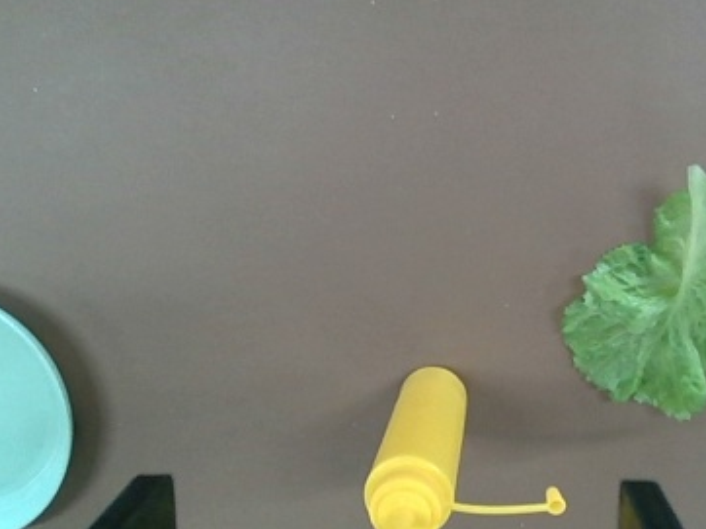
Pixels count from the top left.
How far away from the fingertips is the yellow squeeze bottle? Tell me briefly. I'd put it at 23.4 cm.
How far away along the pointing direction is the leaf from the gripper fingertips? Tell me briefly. 32.9 cm in the pointing direction.
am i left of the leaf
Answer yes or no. yes
